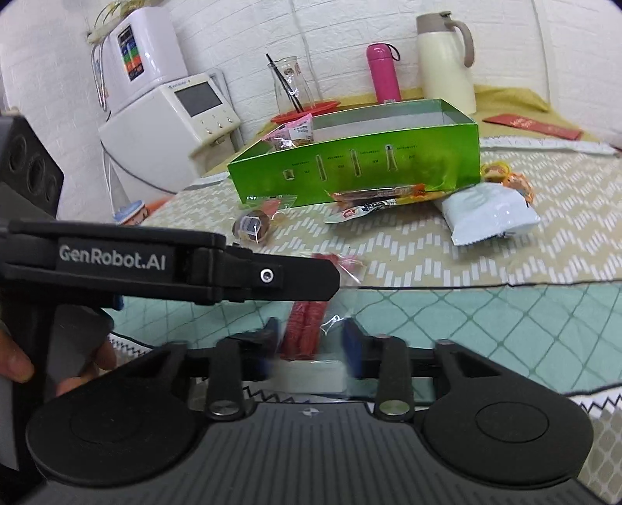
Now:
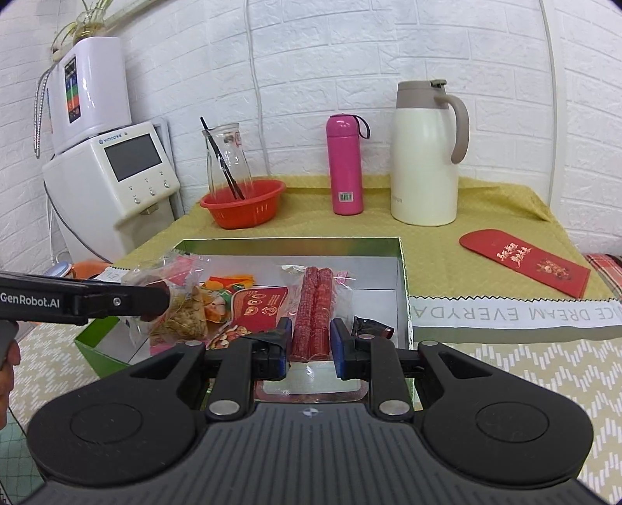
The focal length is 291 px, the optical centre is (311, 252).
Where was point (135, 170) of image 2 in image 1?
[203, 109]
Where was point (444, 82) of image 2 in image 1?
[449, 12]
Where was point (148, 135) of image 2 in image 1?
[206, 82]
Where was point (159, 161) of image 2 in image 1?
[220, 102]
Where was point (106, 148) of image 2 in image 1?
[175, 92]
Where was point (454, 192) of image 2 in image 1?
[472, 90]
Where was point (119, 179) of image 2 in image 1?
[191, 115]
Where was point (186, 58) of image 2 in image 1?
[233, 17]
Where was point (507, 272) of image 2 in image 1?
[520, 130]
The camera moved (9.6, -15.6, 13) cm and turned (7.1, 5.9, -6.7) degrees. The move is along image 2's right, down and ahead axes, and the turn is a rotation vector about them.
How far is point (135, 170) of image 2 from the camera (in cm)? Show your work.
Same point in image 1: (203, 109)
Lens distortion: too large to triangulate
Depth ≈ 60.5 cm
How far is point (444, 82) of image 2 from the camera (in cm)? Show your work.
Same point in image 1: (449, 12)
Lens distortion: too large to triangulate
Depth ≈ 37.7 cm
